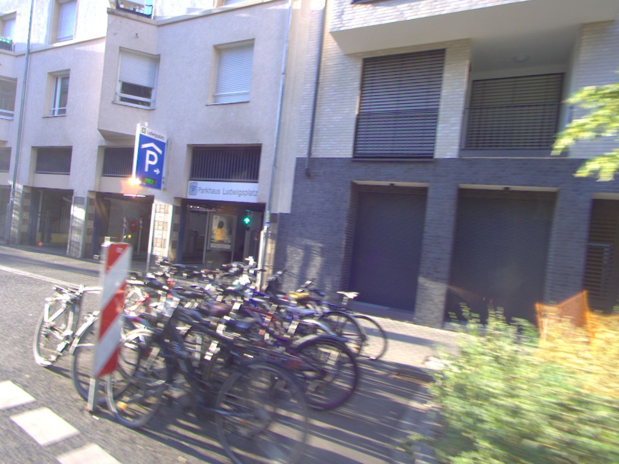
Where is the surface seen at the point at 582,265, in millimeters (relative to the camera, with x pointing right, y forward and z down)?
(4782, 7008, 576)

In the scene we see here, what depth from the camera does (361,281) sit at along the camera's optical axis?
9285 mm

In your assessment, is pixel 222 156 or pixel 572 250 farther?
pixel 222 156

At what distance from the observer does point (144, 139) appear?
1040cm

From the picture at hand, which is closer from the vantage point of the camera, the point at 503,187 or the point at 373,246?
the point at 503,187

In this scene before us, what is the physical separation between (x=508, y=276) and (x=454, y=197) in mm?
1896

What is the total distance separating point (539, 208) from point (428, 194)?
6.98 ft

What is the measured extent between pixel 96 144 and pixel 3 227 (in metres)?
9.07

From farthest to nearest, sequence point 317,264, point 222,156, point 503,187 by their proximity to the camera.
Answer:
1. point 222,156
2. point 317,264
3. point 503,187

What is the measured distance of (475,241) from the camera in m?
8.32

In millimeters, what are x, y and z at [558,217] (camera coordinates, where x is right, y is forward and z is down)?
(4485, 7201, -249)

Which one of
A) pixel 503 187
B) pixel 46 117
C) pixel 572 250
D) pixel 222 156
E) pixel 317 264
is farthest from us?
pixel 46 117

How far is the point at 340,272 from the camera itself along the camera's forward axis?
8833 millimetres

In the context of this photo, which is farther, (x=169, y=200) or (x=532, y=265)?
(x=169, y=200)

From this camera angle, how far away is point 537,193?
7.89 m

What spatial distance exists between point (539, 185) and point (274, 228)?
563 centimetres

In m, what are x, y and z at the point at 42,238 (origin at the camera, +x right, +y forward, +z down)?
(-11.19, 15.35, 0.26)

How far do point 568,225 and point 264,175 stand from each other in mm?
6530

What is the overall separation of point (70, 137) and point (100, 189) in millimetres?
2396

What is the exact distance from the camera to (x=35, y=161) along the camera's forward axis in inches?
568

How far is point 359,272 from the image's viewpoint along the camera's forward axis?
9.31 metres

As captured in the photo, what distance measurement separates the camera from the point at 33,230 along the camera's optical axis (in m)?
14.9

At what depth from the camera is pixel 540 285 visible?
7.80 meters
